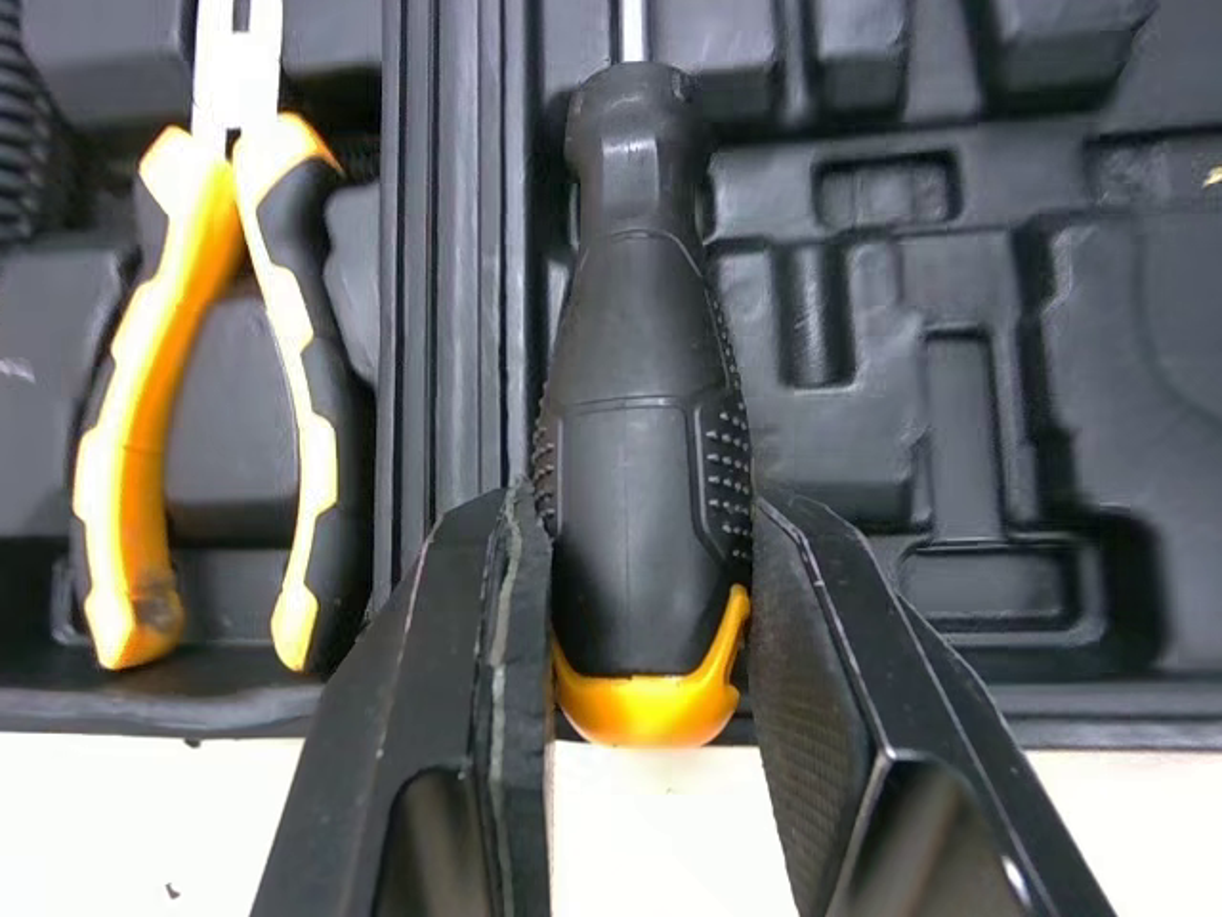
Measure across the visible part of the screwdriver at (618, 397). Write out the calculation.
Actual size ≈ 2.5 cm
Opposite edges: (542, 404), (740, 387)
Size in the image = √((740 - 542)² + (404 - 387)²) = 199 px
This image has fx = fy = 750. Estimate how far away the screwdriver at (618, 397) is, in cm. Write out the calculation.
Distance = focal length × actual size / size in the image = 750 × 2.5 / 199 = 9.4 cm
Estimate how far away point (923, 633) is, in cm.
6.4
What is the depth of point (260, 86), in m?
0.140
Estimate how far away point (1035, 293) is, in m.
0.123
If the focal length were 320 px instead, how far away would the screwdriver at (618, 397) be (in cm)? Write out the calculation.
Distance = focal length × actual size / size in the image = 320 × 2.5 / 199 = 4.0 cm
